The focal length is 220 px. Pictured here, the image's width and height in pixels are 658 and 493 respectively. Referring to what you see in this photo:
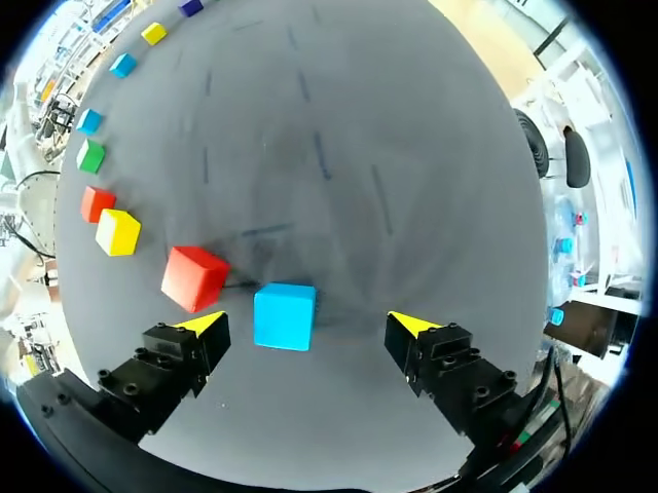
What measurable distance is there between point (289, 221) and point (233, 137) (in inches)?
3.05

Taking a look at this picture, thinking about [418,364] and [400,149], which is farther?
[400,149]

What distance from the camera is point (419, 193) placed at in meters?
0.130

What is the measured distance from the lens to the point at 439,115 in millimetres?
129

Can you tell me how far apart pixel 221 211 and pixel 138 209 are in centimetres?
9.4

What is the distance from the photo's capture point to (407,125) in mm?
131

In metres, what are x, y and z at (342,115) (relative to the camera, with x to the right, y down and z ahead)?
(0.020, -0.087, 0.135)

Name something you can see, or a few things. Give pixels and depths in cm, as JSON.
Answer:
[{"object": "red cube", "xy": [192, 278], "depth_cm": 10.8}, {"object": "blue cube", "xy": [285, 317], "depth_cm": 10.4}]

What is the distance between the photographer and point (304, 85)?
0.449 feet

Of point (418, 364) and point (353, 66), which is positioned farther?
point (353, 66)

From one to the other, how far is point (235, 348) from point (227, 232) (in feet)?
0.278

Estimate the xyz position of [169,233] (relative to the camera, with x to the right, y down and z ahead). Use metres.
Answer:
(-0.113, -0.004, 0.142)

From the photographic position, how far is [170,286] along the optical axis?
0.109 m

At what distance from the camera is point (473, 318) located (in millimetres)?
126

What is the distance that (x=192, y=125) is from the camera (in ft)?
0.469

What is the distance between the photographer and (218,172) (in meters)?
0.140

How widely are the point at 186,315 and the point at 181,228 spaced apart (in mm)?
68
